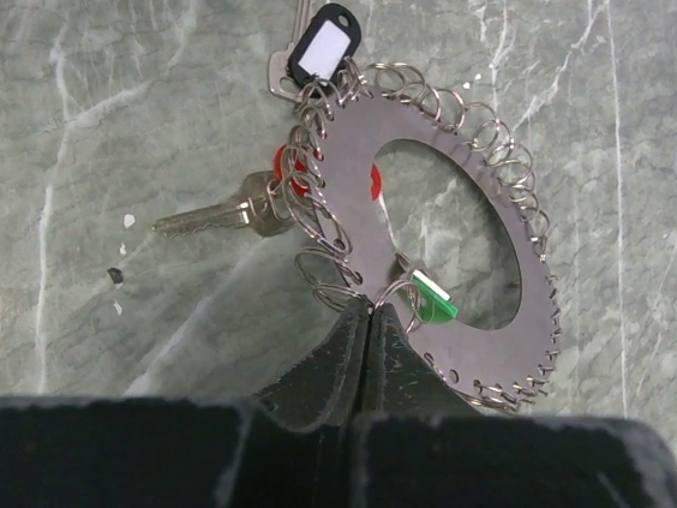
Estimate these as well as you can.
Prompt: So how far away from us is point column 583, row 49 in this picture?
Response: In this image, the depth of point column 583, row 49 is roughly 31.0 cm.

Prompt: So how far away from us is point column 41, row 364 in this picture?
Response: In this image, the depth of point column 41, row 364 is roughly 16.7 cm.

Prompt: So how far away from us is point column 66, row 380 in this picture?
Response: In this image, the depth of point column 66, row 380 is roughly 16.9 cm.

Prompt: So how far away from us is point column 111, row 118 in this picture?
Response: In this image, the depth of point column 111, row 118 is roughly 18.6 cm.

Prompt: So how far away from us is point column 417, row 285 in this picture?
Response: In this image, the depth of point column 417, row 285 is roughly 18.1 cm.

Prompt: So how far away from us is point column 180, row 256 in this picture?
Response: In this image, the depth of point column 180, row 256 is roughly 18.9 cm.

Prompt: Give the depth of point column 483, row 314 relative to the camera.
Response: From where the picture was taken, point column 483, row 314 is about 24.4 cm away.

